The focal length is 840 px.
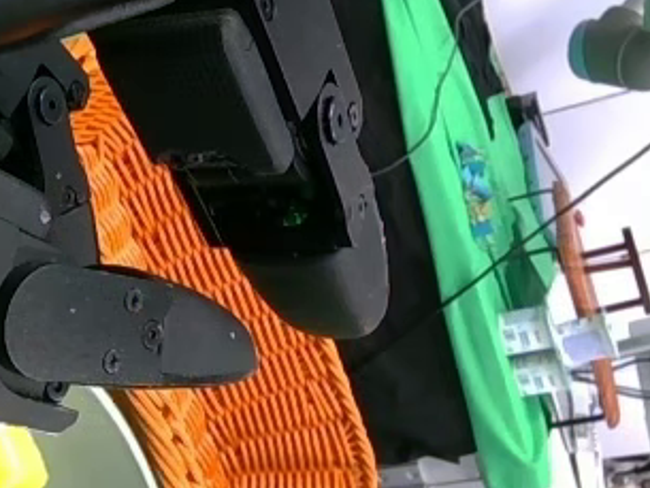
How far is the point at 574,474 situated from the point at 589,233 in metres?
0.704

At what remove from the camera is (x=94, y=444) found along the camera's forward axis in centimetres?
25.6

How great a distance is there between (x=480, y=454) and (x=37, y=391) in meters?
0.945

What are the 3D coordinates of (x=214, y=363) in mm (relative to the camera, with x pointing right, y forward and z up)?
(-19, 139, -20)

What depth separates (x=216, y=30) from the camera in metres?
0.109

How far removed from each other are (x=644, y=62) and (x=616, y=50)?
0.051m

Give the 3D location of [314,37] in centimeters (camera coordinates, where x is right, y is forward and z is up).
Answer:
(-0.2, 12.8, 3.2)

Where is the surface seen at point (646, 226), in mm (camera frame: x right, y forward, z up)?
(721, 1955, 41)

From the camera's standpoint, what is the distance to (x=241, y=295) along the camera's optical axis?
1.512 feet

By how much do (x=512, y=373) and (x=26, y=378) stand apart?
94.7 centimetres

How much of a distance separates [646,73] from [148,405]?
1.320m

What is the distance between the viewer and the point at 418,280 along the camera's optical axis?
954 millimetres

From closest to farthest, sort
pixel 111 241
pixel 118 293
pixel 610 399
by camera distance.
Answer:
pixel 118 293 → pixel 111 241 → pixel 610 399

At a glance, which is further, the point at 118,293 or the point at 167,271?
the point at 167,271

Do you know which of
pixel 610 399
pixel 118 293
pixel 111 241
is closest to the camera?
pixel 118 293

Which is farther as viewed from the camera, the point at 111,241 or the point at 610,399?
the point at 610,399

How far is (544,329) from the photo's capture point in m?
1.002

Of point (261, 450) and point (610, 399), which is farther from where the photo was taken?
point (610, 399)

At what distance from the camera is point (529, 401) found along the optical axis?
1.035 m

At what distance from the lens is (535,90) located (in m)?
1.891

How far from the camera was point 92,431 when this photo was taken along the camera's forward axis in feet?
0.834

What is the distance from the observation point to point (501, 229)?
112.5 cm

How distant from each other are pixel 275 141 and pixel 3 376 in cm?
5.0
